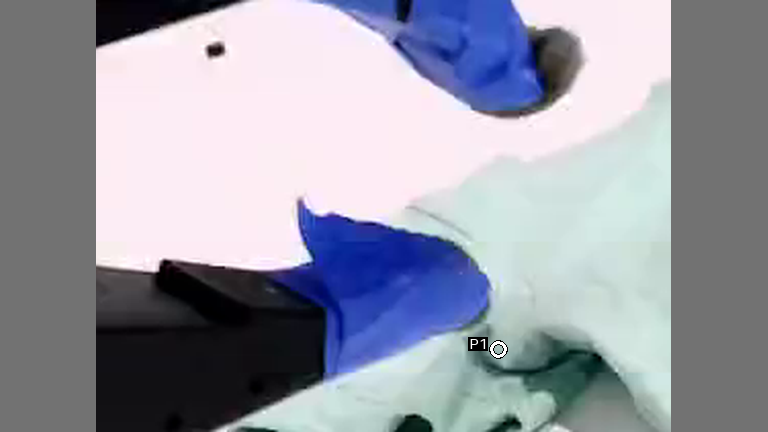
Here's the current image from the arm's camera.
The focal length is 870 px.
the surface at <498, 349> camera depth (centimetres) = 17.7
